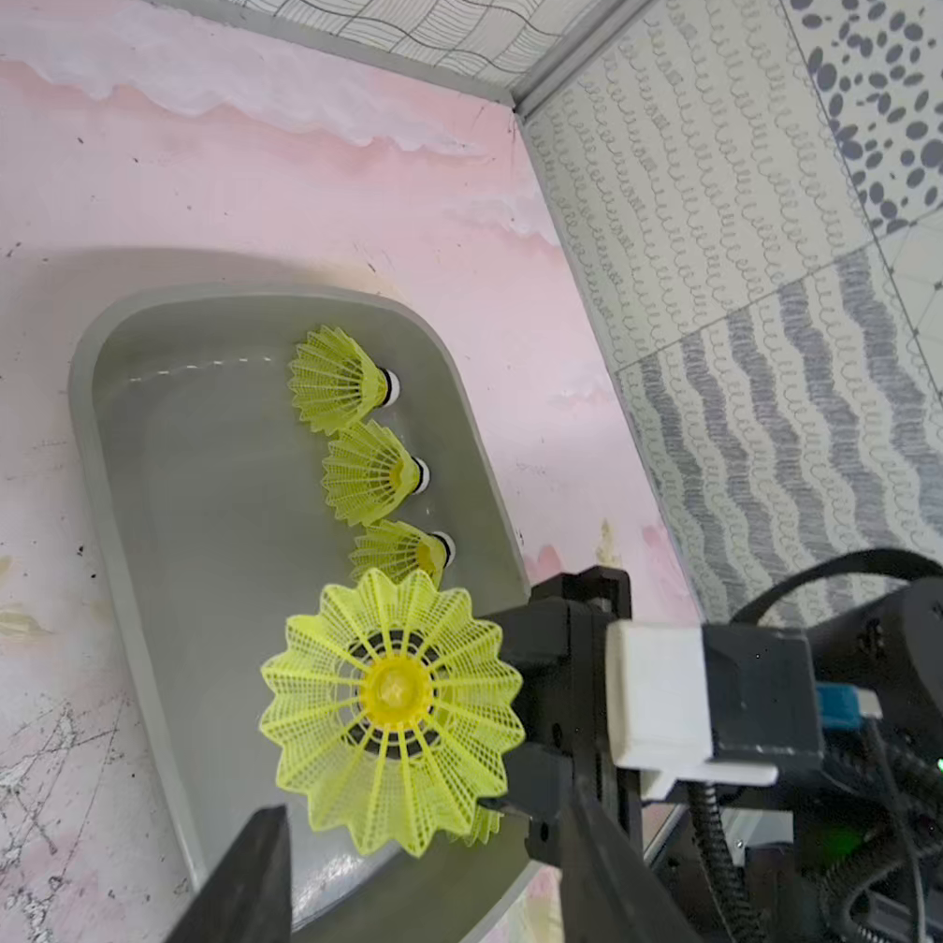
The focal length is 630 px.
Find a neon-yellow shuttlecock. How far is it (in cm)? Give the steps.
Location: (388, 718)
Opposite edges: (266, 710), (515, 714)
Size in pixels = √((515 − 266)² + (714 − 710)²) = 249 px
True size ≈ 6.5 cm
Depth = focal length × true size / size in pixels = 630 × 6.5 / 249 = 16.4 cm
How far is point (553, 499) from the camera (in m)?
0.588
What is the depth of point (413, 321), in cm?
43.2
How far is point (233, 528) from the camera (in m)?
0.371
